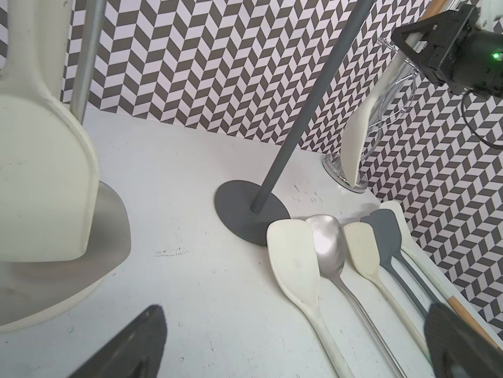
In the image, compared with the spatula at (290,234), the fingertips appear lower.
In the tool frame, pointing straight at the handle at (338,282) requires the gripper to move down.
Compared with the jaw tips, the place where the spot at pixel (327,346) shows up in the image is lower.
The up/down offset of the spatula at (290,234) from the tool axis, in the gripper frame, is 18.5cm down.
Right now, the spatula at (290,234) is 30.7cm from the gripper tips.
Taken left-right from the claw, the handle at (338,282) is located 8.6cm right.
